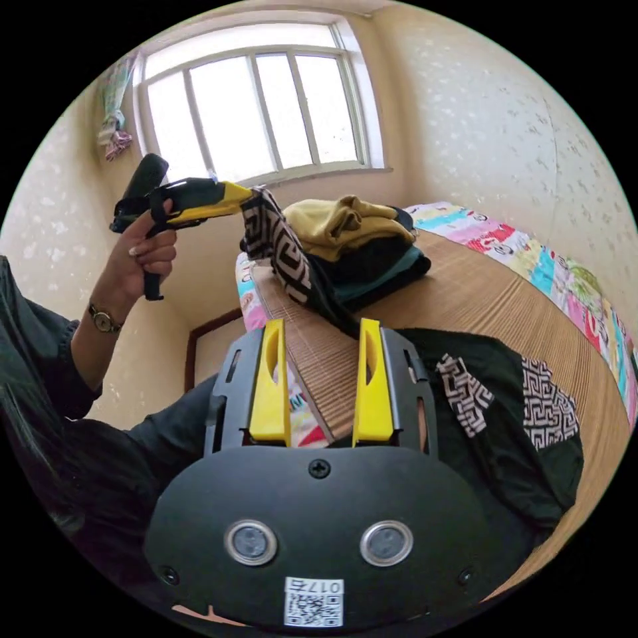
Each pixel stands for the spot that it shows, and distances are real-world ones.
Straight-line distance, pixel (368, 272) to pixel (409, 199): 180 centimetres.
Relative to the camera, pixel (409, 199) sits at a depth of 151 centimetres.
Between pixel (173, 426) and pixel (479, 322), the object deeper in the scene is pixel (479, 322).
